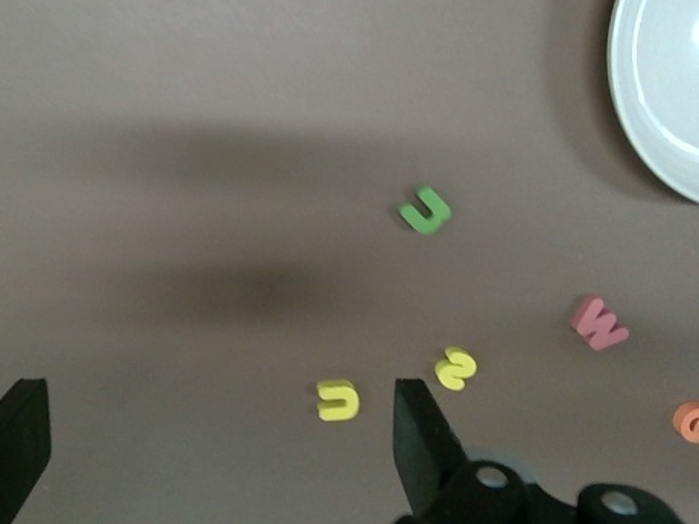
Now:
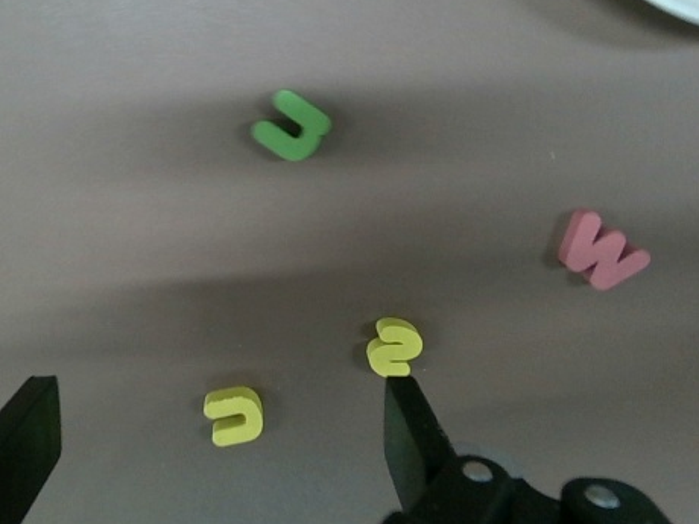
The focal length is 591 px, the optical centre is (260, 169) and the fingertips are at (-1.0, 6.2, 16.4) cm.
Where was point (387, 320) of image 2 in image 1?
[453, 348]
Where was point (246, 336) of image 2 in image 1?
[357, 345]
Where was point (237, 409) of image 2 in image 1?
[342, 395]
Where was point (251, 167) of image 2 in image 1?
[390, 232]
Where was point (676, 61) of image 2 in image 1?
[665, 212]
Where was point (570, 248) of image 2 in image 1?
[581, 319]
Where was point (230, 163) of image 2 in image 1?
[377, 226]
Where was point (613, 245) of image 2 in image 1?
[608, 321]
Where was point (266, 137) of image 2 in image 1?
[407, 214]
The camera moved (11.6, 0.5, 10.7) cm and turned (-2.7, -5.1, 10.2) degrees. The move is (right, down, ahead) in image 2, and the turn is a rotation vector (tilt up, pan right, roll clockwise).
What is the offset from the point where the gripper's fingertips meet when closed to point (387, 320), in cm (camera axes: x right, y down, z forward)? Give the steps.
In image 1: (453, 348)
Lens distortion: small
With the camera's turn undone = (453, 348) rotated by (2.7, 5.1, -10.2) degrees = (538, 282)
Disparity in x = 538 - 387 = 151 px
Pixels from centre = 538 - 260 = 278 px
Depth = (focal length * move right - pixels from centre * move ahead) / disparity = (591 * 11.6 - 278 * 10.7) / 151 = (6855.6 - 2974.6) / 151 = 3881 / 151 = 25.7 cm
Right of the camera = (x - centre x) * depth / focal length = (387 - 260) * 25.7 / 591 = 5.5 cm
Down from the camera = (y - centre y) * depth / focal length = (320 - 169) * 25.7 / 591 = 6.6 cm
Offset = (right, down, depth) - fingertips = (5.5, 6.6, 25.7) - (-1.0, 6.2, 16.4) = (6.5, 0.4, 9.3) cm
Would the fingertips close on that exact spot? no
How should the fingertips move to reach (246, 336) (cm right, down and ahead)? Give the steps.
In image 1: (357, 345)
Lens distortion: small
With the camera's turn undone = (357, 345) rotated by (2.7, 5.1, -10.2) degrees = (438, 294)
Disparity in x = 438 - 246 = 192 px
Pixels from centre = 438 - 260 = 178 px
Depth = (focal length * move right - pixels from centre * move ahead) / disparity = (591 * 11.6 - 178 * 10.7) / 192 = (6855.6 - 1904.6) / 192 = 4951 / 192 = 25.8 cm
Right of the camera = (x - centre x) * depth / focal length = (246 - 260) * 25.8 / 591 = -0.6 cm
Down from the camera = (y - centre y) * depth / focal length = (336 - 169) * 25.8 / 591 = 7.3 cm
Offset = (right, down, depth) - fingertips = (-0.6, 7.3, 25.8) - (-1.0, 6.2, 16.4) = (0.4, 1.1, 9.4) cm
Would the fingertips close on that exact spot? no
